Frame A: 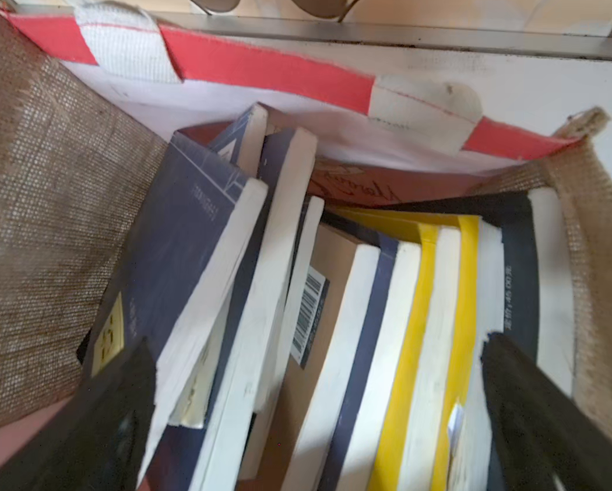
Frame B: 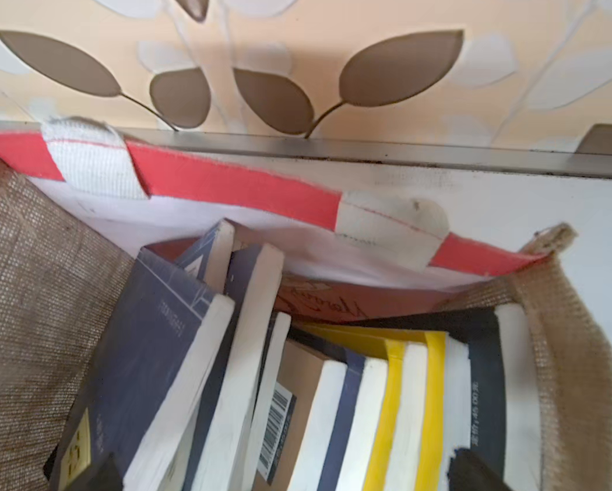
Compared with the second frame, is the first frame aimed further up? no
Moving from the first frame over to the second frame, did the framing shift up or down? up
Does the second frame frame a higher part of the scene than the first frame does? yes
